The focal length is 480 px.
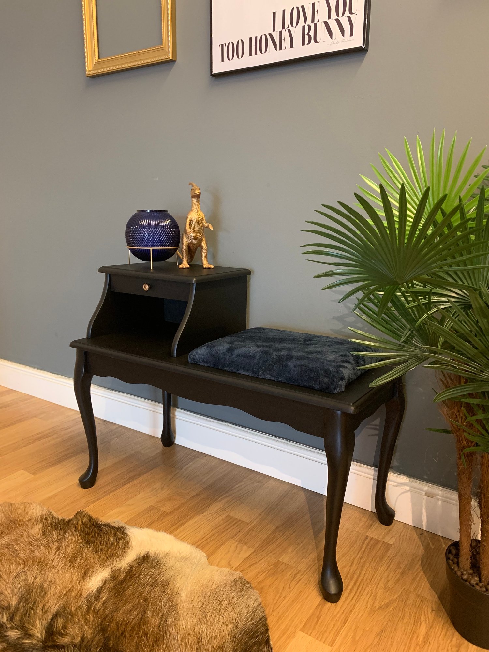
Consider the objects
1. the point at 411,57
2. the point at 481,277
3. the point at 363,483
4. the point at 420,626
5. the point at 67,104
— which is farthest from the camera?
the point at 67,104

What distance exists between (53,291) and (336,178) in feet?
5.46

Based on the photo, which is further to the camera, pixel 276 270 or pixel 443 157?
pixel 276 270

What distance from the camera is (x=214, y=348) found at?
58.9 inches

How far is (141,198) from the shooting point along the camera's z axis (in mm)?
2172

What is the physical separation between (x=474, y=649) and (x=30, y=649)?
3.51 feet

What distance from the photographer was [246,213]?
1.88 meters

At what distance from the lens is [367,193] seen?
123 centimetres

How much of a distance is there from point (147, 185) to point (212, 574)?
5.15 feet

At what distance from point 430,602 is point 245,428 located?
3.03 ft

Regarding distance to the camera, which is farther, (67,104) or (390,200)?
(67,104)

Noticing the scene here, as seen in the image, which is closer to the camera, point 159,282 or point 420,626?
point 420,626

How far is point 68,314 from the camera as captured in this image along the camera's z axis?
2.56 metres

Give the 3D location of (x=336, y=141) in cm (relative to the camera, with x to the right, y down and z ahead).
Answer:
(31, -63, 164)

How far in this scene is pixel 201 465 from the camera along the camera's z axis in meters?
2.05

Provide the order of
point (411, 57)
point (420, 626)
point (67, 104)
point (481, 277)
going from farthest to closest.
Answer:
1. point (67, 104)
2. point (411, 57)
3. point (420, 626)
4. point (481, 277)

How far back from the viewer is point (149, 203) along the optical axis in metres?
2.15

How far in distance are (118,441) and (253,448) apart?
687 millimetres

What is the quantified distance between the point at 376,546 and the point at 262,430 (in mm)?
620

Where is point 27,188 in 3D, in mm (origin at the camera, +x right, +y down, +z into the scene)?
(-1152, -727, 2566)

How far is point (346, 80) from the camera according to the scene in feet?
5.21

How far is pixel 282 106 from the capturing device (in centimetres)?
173

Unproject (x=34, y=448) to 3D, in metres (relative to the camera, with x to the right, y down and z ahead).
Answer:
(-0.95, 0.55, 2.19)
